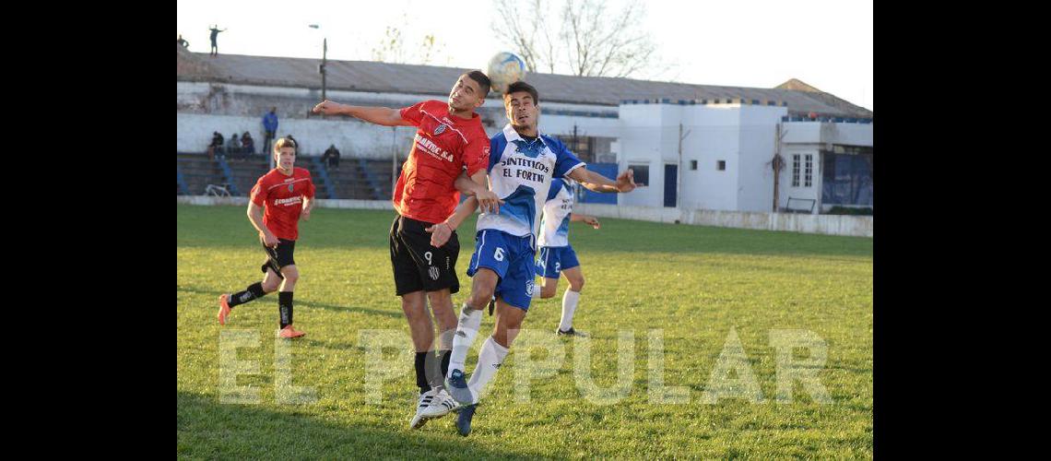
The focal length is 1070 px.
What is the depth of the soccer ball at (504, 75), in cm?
674.2
